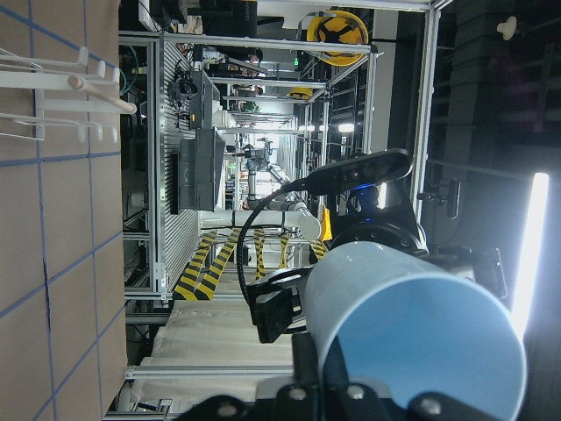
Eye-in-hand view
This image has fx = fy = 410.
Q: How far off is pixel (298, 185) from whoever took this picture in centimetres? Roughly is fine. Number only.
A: 33
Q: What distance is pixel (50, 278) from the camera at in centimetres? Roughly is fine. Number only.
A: 81
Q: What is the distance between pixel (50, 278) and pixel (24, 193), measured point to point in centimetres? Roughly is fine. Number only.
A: 19
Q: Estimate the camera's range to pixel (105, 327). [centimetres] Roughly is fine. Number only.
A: 112
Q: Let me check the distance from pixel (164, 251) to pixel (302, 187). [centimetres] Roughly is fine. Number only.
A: 163
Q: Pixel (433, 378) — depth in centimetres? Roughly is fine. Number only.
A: 18
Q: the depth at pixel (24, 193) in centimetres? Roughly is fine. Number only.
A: 71
